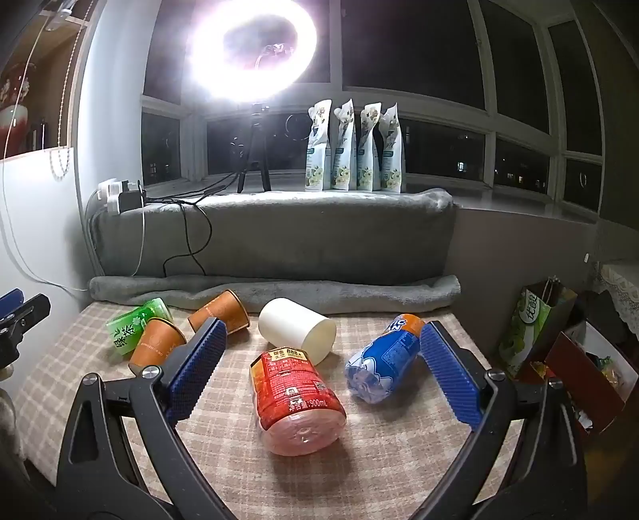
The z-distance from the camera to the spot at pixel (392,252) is 46cm.
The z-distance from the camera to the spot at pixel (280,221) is 43cm.
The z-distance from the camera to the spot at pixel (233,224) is 43cm.
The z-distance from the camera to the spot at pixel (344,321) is 42cm.
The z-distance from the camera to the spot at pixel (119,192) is 41cm.
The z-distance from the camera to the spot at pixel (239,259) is 45cm.
